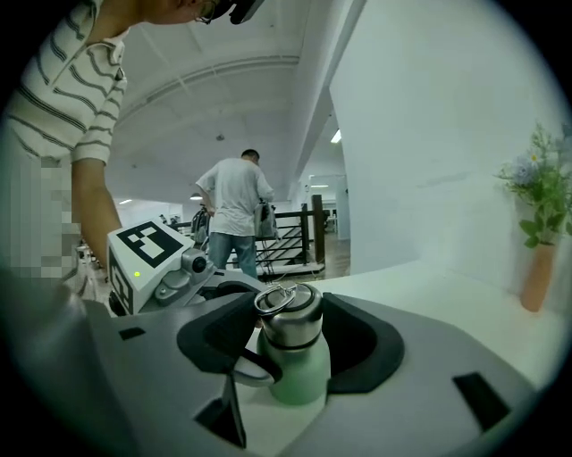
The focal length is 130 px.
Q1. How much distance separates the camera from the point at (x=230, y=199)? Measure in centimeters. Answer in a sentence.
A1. The point at (x=230, y=199) appears at a camera distance of 106.5cm.

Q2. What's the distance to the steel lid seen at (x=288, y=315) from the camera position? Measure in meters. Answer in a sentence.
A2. The steel lid seen at (x=288, y=315) lies at roughly 0.088m from the camera.

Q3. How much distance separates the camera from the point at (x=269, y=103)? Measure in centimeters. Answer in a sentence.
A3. The z-distance from the camera to the point at (x=269, y=103) is 238.0cm.

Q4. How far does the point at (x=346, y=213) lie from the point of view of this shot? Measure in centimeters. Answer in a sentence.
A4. Relative to the camera, the point at (x=346, y=213) sits at a depth of 444.9cm.

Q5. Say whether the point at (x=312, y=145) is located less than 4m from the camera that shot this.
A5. yes

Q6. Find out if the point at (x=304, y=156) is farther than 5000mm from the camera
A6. no

